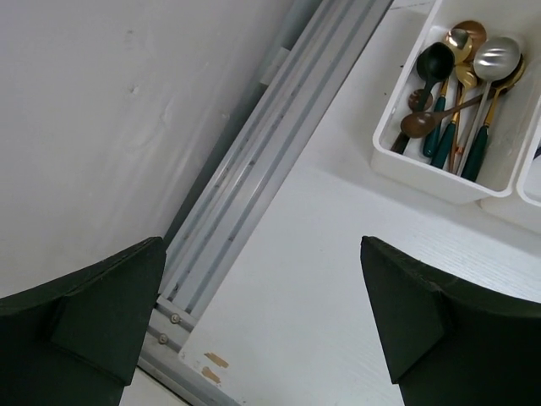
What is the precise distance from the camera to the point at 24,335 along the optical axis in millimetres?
67

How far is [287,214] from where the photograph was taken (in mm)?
431

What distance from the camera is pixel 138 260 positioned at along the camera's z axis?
4.76 inches

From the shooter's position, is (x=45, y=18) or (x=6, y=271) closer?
(x=45, y=18)

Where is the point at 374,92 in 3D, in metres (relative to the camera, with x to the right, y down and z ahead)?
(0.140, -0.160, 0.457)

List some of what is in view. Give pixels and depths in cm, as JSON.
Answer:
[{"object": "metal rail", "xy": [254, 178], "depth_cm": 46.7}]

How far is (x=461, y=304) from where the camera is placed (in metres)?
0.07

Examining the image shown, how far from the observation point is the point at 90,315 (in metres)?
0.09

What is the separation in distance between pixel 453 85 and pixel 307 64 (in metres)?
0.21

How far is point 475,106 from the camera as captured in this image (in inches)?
16.69

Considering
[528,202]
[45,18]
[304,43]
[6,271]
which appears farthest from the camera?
[304,43]

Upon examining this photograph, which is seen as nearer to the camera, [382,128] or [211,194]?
[382,128]

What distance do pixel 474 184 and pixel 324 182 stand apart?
17.3cm

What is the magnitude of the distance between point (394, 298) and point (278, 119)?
414 mm

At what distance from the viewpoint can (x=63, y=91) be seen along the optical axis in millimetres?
242

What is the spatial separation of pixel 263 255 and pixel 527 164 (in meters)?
0.30

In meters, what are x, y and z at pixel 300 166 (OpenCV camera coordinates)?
(0.037, -0.056, 0.445)

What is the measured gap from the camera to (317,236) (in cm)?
41.9
